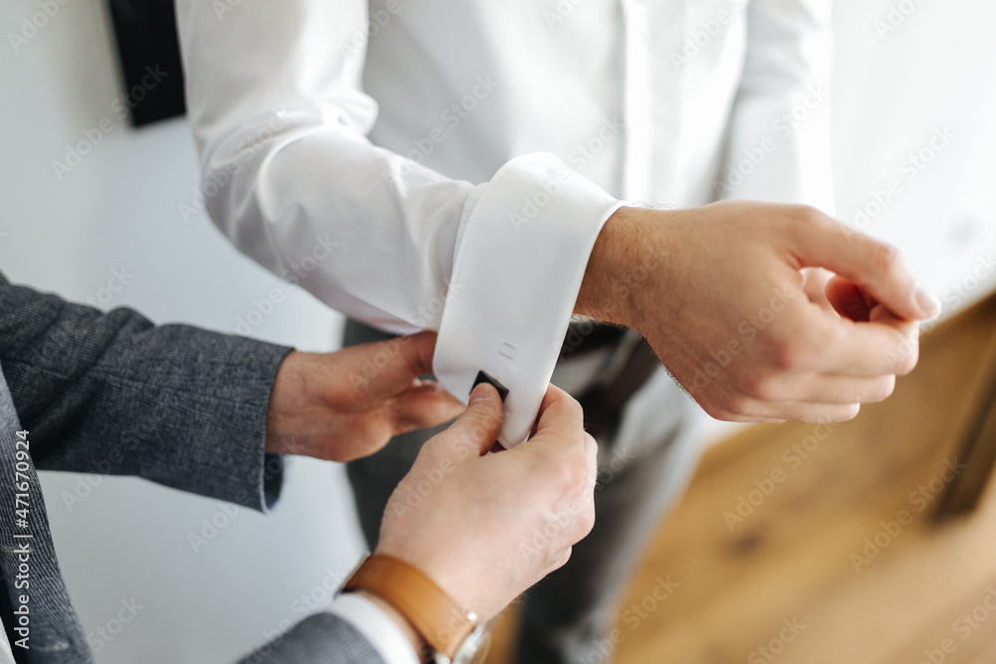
sensor-to-point (789, 134) distance	634 mm
lens-to-white shirt cuff at pixel (519, 283) distance	444 mm
distance camera to point (780, 390)	407 mm
the white shirt cuff at pixel (519, 283) → point (805, 88) length	308 mm
estimated depth of point (805, 88)	636 mm
depth at point (119, 173)	600 mm
